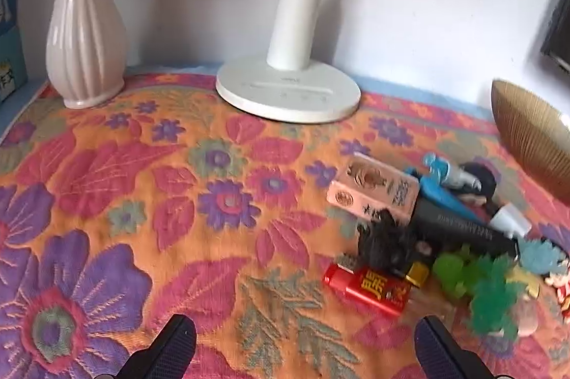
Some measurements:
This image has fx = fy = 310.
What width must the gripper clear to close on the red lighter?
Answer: 1.8 cm
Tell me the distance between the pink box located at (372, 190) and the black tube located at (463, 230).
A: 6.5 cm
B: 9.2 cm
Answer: A: 6.5 cm
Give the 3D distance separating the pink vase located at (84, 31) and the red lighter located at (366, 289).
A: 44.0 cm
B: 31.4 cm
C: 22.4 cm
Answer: B: 31.4 cm
